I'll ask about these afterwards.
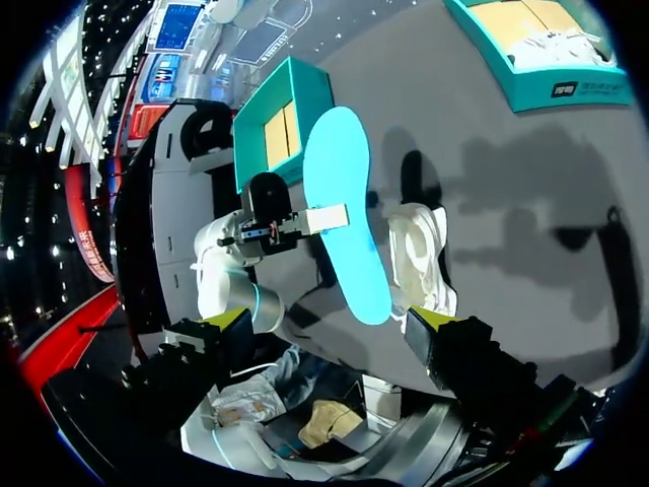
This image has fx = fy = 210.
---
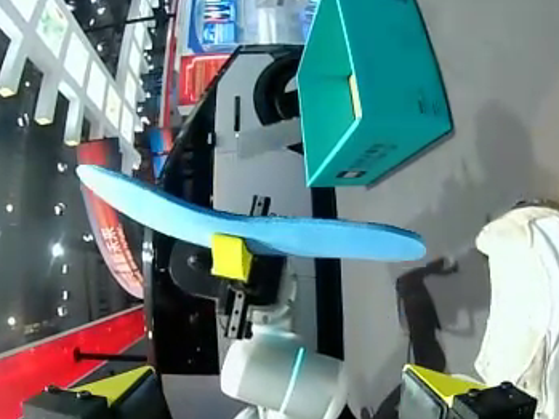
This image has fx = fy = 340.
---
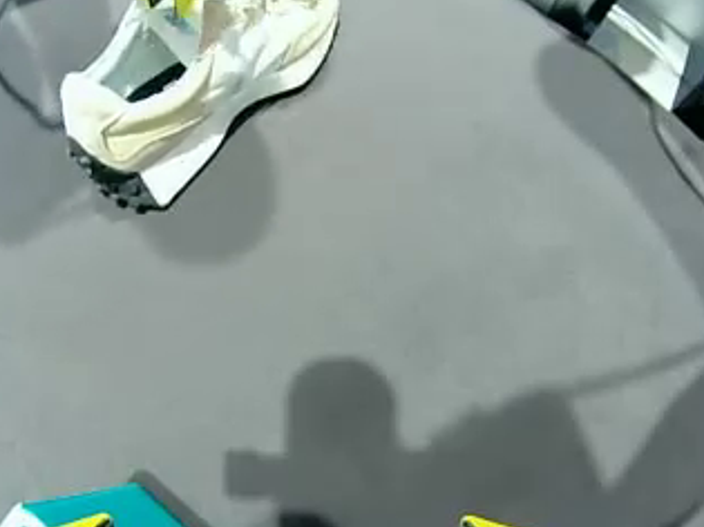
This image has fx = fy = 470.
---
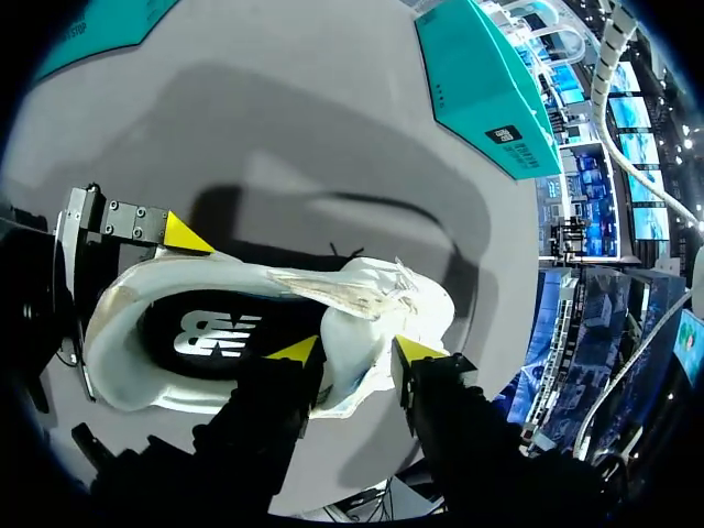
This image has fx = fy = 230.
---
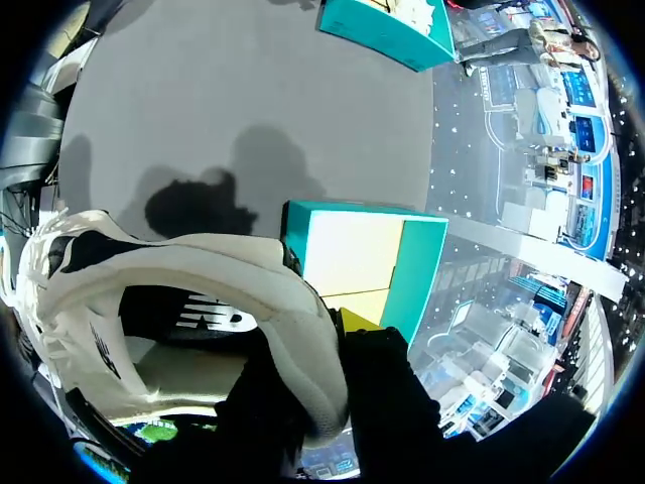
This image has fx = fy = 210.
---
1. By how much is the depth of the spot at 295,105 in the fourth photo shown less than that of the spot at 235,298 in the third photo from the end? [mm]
135mm
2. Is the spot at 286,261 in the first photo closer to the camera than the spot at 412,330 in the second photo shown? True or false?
false
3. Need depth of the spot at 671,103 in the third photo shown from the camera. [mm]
767mm
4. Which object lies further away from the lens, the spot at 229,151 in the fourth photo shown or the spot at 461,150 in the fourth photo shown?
the spot at 461,150 in the fourth photo shown
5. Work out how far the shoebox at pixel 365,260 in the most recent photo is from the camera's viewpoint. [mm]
502mm
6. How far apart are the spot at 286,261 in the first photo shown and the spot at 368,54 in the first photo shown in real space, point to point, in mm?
714mm
